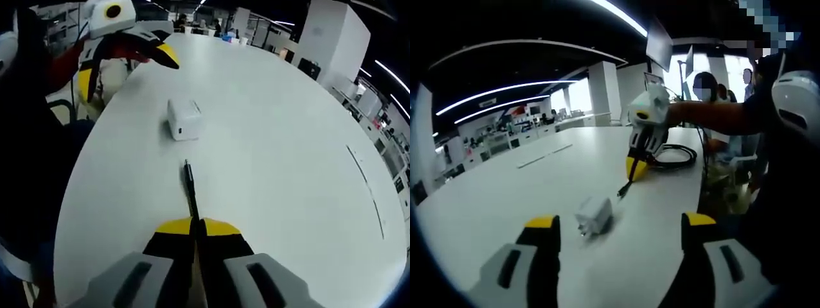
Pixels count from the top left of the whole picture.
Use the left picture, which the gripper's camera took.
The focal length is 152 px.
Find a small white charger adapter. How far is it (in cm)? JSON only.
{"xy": [184, 117], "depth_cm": 16.1}
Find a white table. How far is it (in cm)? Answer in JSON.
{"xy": [283, 143], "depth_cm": 21.6}
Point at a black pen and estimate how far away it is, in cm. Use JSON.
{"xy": [189, 186], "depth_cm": 13.8}
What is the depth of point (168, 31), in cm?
122.2
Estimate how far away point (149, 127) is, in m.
0.20
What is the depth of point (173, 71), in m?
0.34
